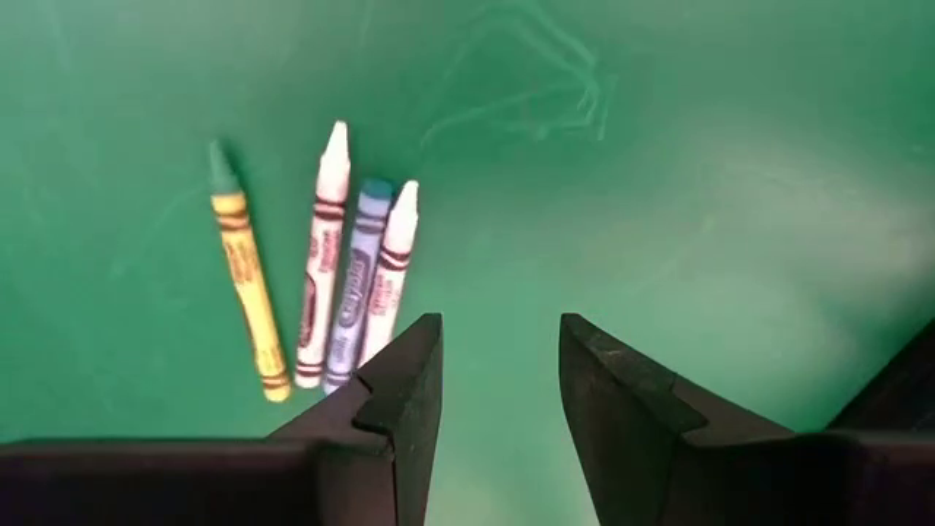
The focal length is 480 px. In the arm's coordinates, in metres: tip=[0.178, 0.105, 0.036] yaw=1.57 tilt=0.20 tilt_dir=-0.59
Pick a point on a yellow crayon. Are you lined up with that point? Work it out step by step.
Yellow crayon: at (228, 199)
Where the gripper would land: (516, 258)
Offset right in the picture ≈ -0.081 m
Offset up in the picture ≈ 0.019 m
Picture right, in the arm's axes = (cos(yaw), sin(yaw)) = (cos(1.57), sin(1.57)) = (0.001, 1.000)
Picture up, in the arm's axes = (-sin(yaw), cos(yaw)) = (-1.000, 0.001)
Move = offset right × picture right + offset up × picture up = -0.081 × (0.001, 1.000) + 0.019 × (-1.000, 0.001) = (-0.019, -0.081) m
Target = tip + move = (0.178, 0.105) + (-0.019, -0.081) = (0.159, 0.024) m
Distance to move = √((-0.019)² + (-0.081)²) = 0.083 m
Lined up (within 0.02 m)? 0.083 ≥ 0.02, so no
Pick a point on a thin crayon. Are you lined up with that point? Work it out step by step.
Thin crayon: at (374, 199)
Where the gripper would land: (516, 258)
Offset right in the picture ≈ -0.040 m
Offset up in the picture ≈ 0.019 m
Picture right, in the arm's axes = (cos(yaw), sin(yaw)) = (cos(1.57), sin(1.57)) = (0.001, 1.000)
Picture up, in the arm's axes = (-sin(yaw), cos(yaw)) = (-1.000, 0.001)
Move = offset right × picture right + offset up × picture up = -0.040 × (0.001, 1.000) + 0.019 × (-1.000, 0.001) = (-0.019, -0.040) m
Target = tip + move = (0.178, 0.105) + (-0.019, -0.040) = (0.159, 0.065) m
Distance to move = √((-0.019)² + (-0.040)²) = 0.044 m
Lined up (within 0.02 m)? 0.044 ≥ 0.02, so no
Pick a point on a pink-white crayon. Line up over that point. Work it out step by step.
Pink-white crayon: at (336, 161)
Where the gripper would land: (516, 258)
Offset right in the picture ≈ -0.049 m
Offset up in the picture ≈ 0.030 m
Picture right, in the arm's axes = (cos(yaw), sin(yaw)) = (cos(1.57), sin(1.57)) = (0.001, 1.000)
Picture up, in the arm's axes = (-sin(yaw), cos(yaw)) = (-1.000, 0.001)
Move = offset right × picture right + offset up × picture up = -0.049 × (0.001, 1.000) + 0.030 × (-1.000, 0.001) = (-0.030, -0.049) m
Target = tip + move = (0.178, 0.105) + (-0.030, -0.049) = (0.148, 0.056) m
Distance to move = √((-0.030)² + (-0.049)²) = 0.057 m
Lined up before moving (within 0.02 m)? 0.057 ≥ 0.02, so no
